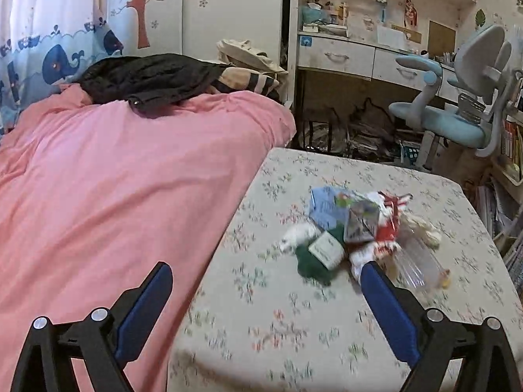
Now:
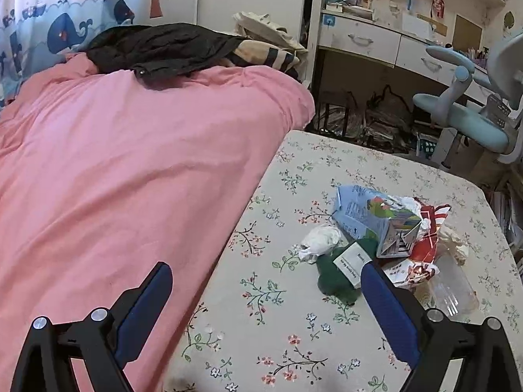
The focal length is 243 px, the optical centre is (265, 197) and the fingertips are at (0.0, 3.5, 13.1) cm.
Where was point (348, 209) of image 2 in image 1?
[322, 208]
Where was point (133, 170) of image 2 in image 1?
[137, 185]
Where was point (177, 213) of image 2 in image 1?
[176, 218]
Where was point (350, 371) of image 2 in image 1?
[330, 339]
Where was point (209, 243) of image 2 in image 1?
[204, 242]
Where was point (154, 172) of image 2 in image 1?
[155, 186]
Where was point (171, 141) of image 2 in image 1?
[167, 161]
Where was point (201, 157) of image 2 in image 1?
[194, 173]
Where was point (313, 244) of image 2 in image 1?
[291, 238]
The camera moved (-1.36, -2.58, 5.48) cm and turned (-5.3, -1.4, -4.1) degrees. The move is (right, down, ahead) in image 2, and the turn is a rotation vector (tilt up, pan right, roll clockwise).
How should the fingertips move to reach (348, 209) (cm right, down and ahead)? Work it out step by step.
Match in image 1: (322, 208)
Lens distortion: too large to triangulate
Depth ≈ 28.8 cm
Right of the camera ≈ 10.4 cm
Down from the camera ≈ 1.5 cm
From the fingertips = (right, down, depth) − fingertips = (10.4, 1.5, 28.8) − (0.0, 3.5, 13.1) = (10.4, -2.0, 15.7) cm
Between the fingers? no
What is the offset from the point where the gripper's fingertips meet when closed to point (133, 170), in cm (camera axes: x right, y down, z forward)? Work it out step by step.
Match in image 1: (137, 185)
Lens distortion: large, but it mostly cancels out here
Corrected for the turn = (137, 185) rotated by (5.3, 1.4, 4.1) degrees = (145, 154)
Disparity in y = 154 − 170 = -16 px
Pixels from centre = 154 − 197 = -43 px
Depth = (focal length × move down − pixels from centre × move ahead) ÷ disparity = (243 × (-2.58) − (-43) × 5.48) ÷ (-16) = (-626.94 − (-235.64)) ÷ (-16) = -391.3 ÷ (-16) = 24.5 cm
Right of the camera ≈ -15.0 cm
Down from the camera ≈ -3.1 cm
From the fingertips = (right, down, depth) − fingertips = (-15.0, -3.1, 24.5) − (0.0, 3.5, 13.1) = (-15.0, -6.6, 11.4) cm
Between the fingers? no
